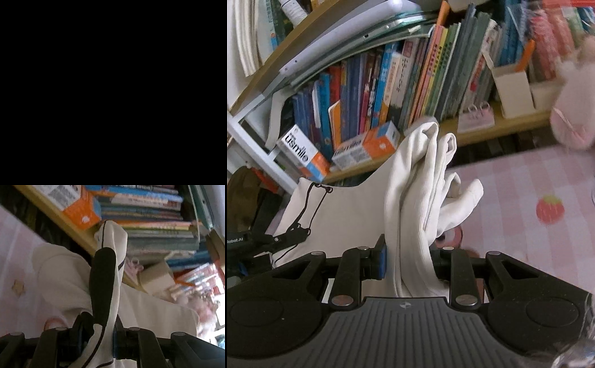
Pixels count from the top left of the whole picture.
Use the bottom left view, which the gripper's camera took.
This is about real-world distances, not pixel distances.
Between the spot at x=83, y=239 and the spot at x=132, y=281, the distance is 16 centimetres.
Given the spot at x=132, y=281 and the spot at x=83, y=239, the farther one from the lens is the spot at x=132, y=281.
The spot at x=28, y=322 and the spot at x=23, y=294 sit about 3 centimetres from each other.
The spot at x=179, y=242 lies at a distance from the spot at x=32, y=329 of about 37 centimetres.
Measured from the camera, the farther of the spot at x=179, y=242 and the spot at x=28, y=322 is the spot at x=179, y=242.
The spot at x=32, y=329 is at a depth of 22 centimetres.
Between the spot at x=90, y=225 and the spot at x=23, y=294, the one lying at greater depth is the spot at x=90, y=225.
